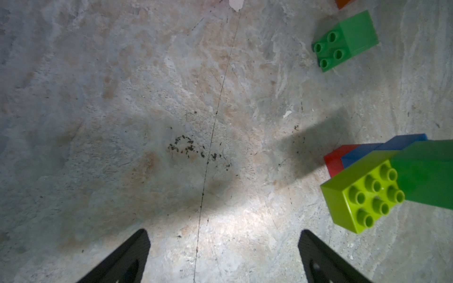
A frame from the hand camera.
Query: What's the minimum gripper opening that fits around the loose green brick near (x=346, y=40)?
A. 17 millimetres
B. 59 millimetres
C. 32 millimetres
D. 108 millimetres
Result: C. 32 millimetres
